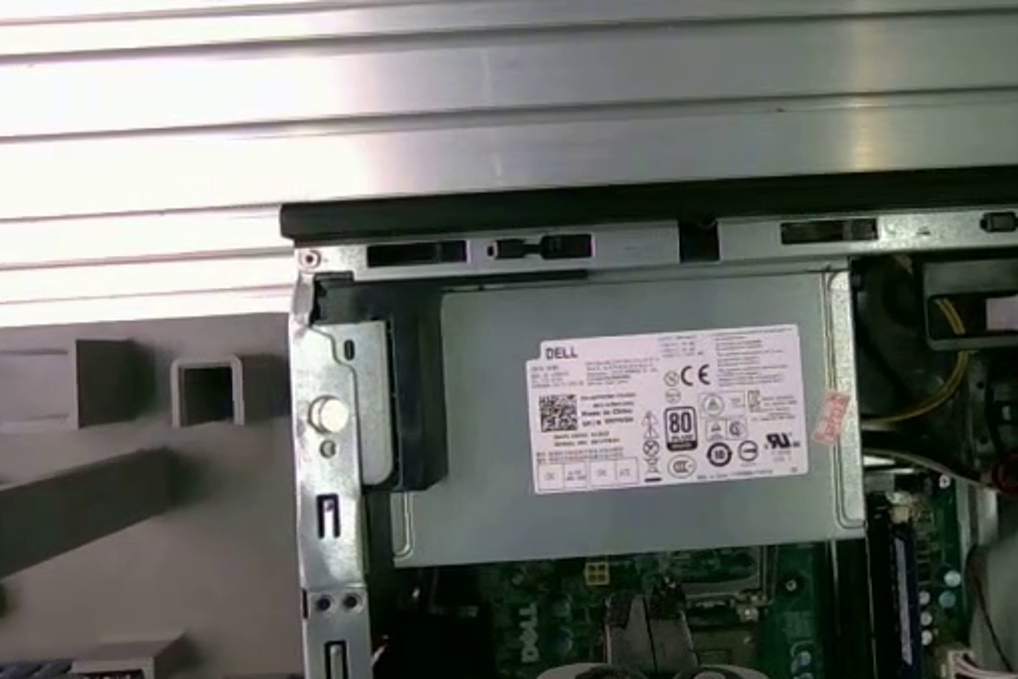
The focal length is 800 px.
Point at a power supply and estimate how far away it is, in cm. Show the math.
Pixel: (638, 425)
Opposite edges: (448, 426), (850, 402)
Apparent span = √((850 − 448)² + (426 − 402)²) = 403 px
Real span ≈ 11.4 cm
Distance from the camera = focal length × real span ÷ apparent span = 800 × 11.4 ÷ 403 = 22.6 cm
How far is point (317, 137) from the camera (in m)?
0.385
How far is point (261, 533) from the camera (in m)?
0.373
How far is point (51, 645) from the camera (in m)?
0.367
